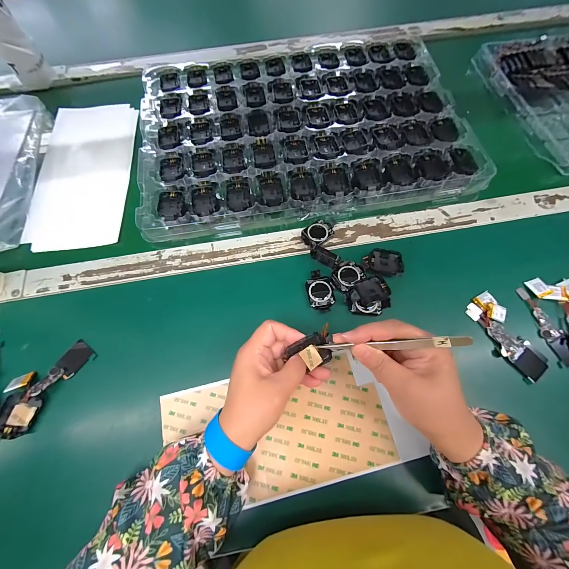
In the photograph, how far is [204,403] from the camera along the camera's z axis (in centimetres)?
30.1

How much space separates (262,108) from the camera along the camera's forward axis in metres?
0.430

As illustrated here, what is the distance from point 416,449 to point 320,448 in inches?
3.95

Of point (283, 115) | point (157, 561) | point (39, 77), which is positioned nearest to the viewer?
point (157, 561)

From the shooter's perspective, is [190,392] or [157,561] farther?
[190,392]

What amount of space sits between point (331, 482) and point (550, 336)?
1.005 feet

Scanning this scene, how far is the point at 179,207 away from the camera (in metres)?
0.363

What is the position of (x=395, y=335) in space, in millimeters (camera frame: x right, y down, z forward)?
(91, 41, 216)

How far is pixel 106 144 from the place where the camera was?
1.482ft

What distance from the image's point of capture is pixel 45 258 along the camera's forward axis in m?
0.374

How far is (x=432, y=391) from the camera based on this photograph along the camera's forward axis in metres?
0.208

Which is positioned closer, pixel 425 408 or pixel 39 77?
pixel 425 408

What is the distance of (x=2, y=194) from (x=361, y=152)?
1.861ft

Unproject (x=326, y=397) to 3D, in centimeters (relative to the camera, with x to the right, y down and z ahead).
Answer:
(4.8, 12.8, 30.0)

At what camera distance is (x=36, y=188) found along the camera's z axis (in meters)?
0.410

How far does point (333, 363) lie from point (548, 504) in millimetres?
200

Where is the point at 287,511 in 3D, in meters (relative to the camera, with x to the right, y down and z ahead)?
(0.004, 0.259, 0.302)

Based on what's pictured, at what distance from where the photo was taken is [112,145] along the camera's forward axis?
450 mm

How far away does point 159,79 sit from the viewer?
0.454m

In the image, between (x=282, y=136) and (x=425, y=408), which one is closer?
(x=425, y=408)

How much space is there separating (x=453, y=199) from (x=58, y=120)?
2.223ft

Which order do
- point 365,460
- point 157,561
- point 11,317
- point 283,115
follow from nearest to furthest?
1. point 157,561
2. point 365,460
3. point 11,317
4. point 283,115

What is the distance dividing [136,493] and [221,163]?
0.393m
